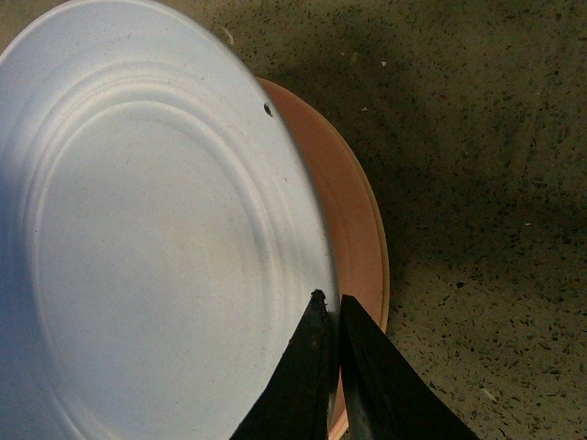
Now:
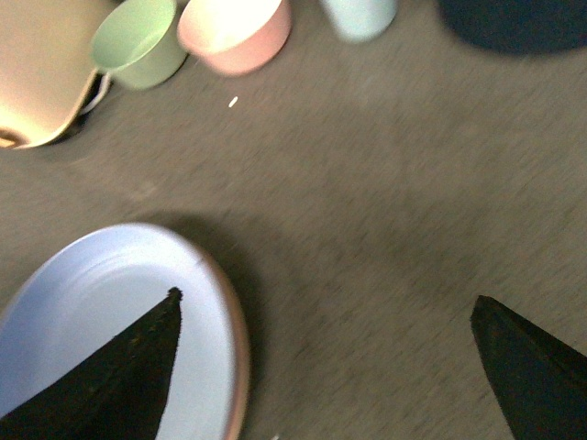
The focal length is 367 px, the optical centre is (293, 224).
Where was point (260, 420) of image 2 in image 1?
hidden
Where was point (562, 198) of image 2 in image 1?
out of view
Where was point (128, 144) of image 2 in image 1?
out of view
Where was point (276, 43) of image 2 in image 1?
out of view
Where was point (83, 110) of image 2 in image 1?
out of view
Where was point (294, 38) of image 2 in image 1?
out of view
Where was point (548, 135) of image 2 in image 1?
out of view
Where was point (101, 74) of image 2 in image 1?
out of view
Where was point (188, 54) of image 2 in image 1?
out of view
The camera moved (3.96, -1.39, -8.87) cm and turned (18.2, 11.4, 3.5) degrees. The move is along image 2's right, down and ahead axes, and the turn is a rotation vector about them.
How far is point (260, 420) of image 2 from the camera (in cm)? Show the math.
In image 1: hidden, so can't triangulate
Estimated depth ≈ 23.0 cm
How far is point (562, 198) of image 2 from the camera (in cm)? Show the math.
In image 1: out of view, so can't triangulate
Estimated depth ≈ 21.6 cm
